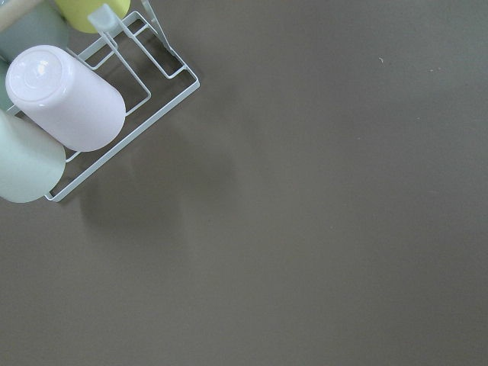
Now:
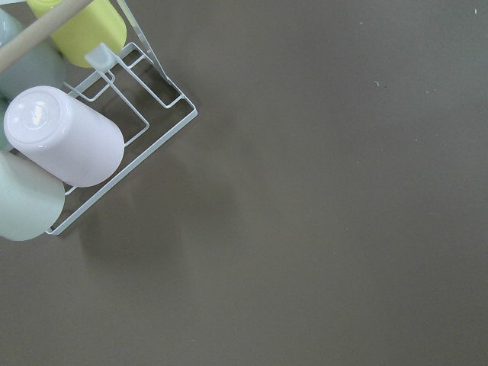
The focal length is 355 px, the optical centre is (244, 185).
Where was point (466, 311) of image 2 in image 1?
[459, 288]
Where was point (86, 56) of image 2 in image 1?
[89, 17]
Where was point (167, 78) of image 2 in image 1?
[170, 48]
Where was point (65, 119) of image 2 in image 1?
[67, 79]
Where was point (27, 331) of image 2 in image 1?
[26, 294]
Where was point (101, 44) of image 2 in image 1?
[104, 5]
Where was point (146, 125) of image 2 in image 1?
[148, 95]
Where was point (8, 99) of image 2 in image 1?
[9, 61]
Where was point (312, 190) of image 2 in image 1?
[312, 165]
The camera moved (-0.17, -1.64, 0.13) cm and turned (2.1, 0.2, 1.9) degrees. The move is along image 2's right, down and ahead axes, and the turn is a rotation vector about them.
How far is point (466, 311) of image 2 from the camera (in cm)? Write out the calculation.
Match in image 1: (459, 288)
Lens distortion: small
With the camera's turn undone = (459, 288) rotated by (-2.1, -0.2, -1.9) degrees = (463, 295)
Disparity in y = 295 − 311 = -16 px
Pixels from centre = 295 − 185 = 110 px
Depth = (focal length × move down − pixels from centre × move ahead) / disparity = (355 × (-1.64) − 110 × 0.13) / (-16) = (-582.2 − 14.3) / (-16) = -596.5 / (-16) = 37.3 cm
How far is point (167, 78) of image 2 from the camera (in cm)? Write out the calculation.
Match in image 1: (170, 48)
Lens distortion: small
With the camera's turn undone = (170, 48) rotated by (-2.1, -0.2, -1.9) degrees = (165, 65)
Disparity in y = 65 − 78 = -13 px
Pixels from centre = 65 − 185 = -120 px
Depth = (focal length × move down − pixels from centre × move ahead) / disparity = (355 × (-1.64) − (-120) × 0.13) / (-13) = (-582.2 − (-15.6)) / (-13) = -566.6 / (-13) = 43.6 cm
